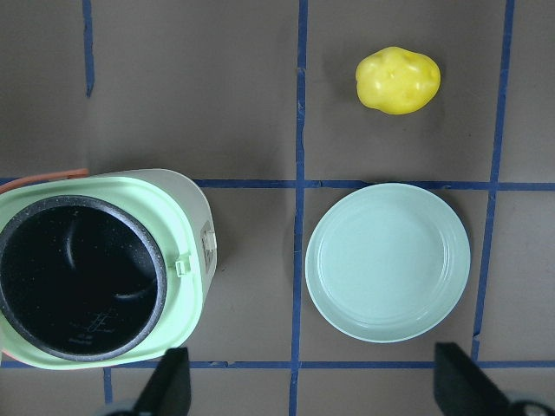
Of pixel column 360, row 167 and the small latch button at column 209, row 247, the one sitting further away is pixel column 360, row 167.
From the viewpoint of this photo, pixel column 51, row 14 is 45.2 centimeters away.
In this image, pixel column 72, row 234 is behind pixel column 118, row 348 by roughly 9.3 centimeters.
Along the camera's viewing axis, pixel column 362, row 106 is 47.6 centimeters out.
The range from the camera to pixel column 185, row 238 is 32.8 centimeters.
